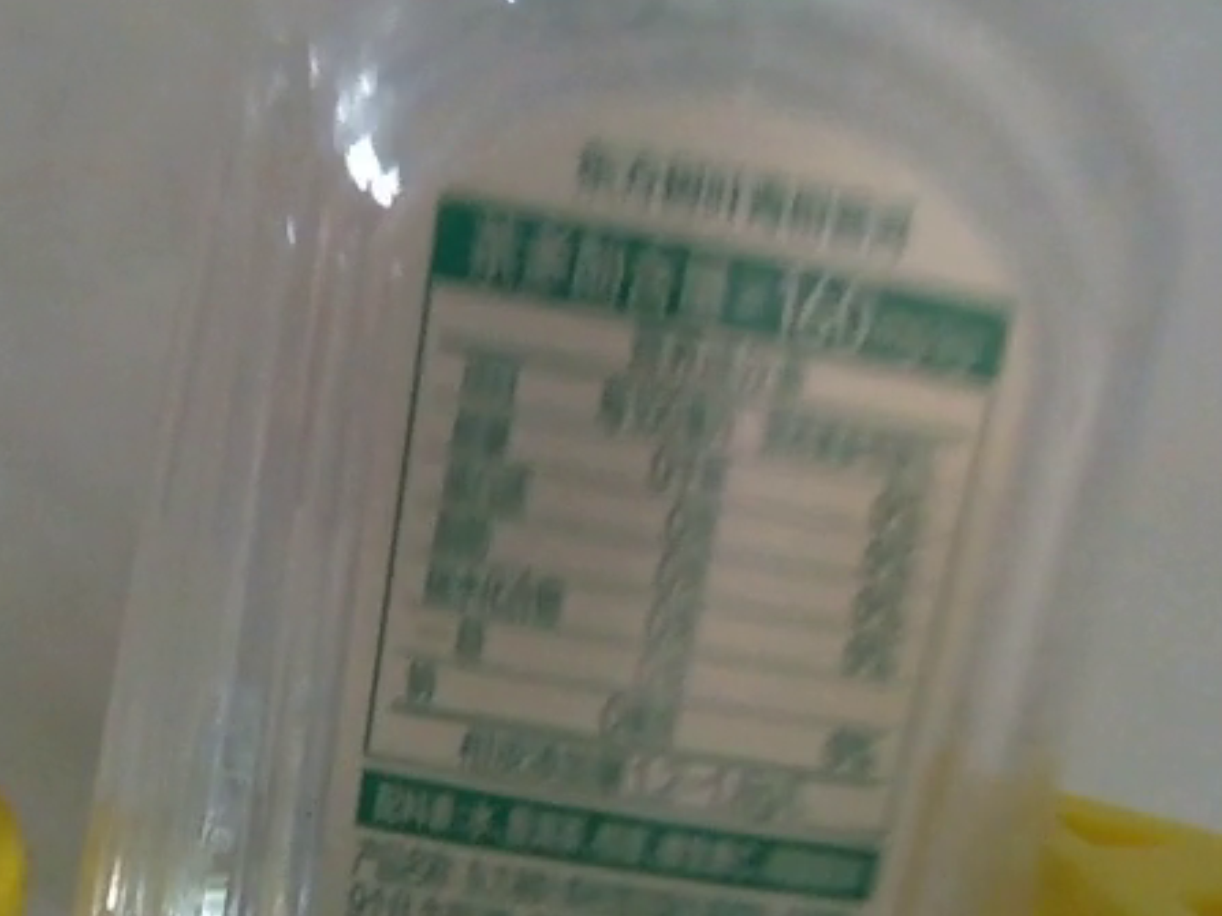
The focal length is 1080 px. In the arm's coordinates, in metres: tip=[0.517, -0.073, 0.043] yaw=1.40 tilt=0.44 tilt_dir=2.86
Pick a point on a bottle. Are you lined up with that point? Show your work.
Bottle: at (791, 69)
Where the gripper would land: (462, 766)
Error right in the image ≈ 0.034 m
Error up in the image ≈ 0.072 m
Image right, in the arm's axes = (cos(yaw), sin(yaw)) = (cos(1.40), sin(1.40)) = (0.170, 0.985)
Image up, in the arm's axes = (-sin(yaw), cos(yaw)) = (-0.985, 0.170)
Move = error right × image right + error up × image up = 0.034 × (0.170, 0.985) + 0.072 × (-0.985, 0.170) = (-0.065, 0.046) m
New position = tip + move = (0.517, -0.073) + (-0.065, 0.046) = (0.452, -0.027) m
Length of the move = √((-0.065)² + 0.046²) = 0.080 m
Lined up (within 0.02 m)? 0.080 ≥ 0.02, so no
